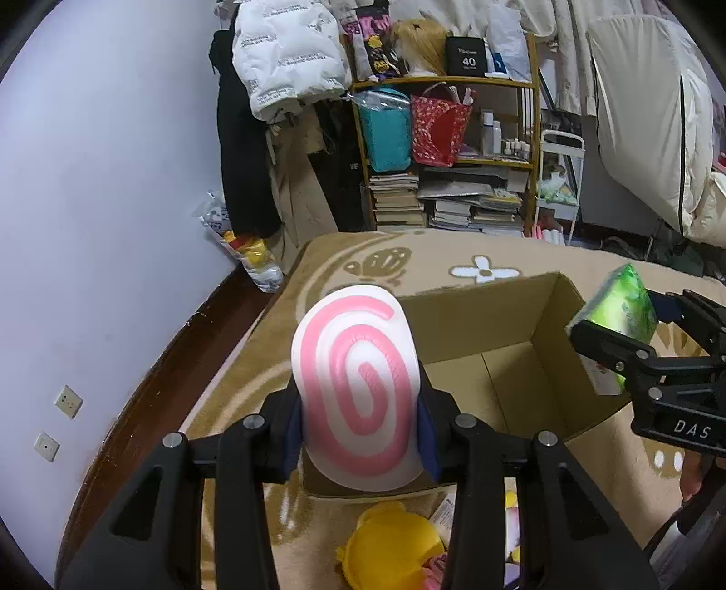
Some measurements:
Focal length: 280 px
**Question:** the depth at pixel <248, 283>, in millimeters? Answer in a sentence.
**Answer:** Pixel <248, 283> has a depth from the camera of 1285 mm.

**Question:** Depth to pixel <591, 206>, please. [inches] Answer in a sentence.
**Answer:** Pixel <591, 206> lies at roughly 40.6 in from the camera.

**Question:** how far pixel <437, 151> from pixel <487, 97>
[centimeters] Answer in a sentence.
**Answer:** As the crow flies, pixel <437, 151> to pixel <487, 97> is 42.3 cm.

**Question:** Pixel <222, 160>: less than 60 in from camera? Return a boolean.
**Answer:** true

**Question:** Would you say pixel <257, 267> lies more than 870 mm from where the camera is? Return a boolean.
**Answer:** true

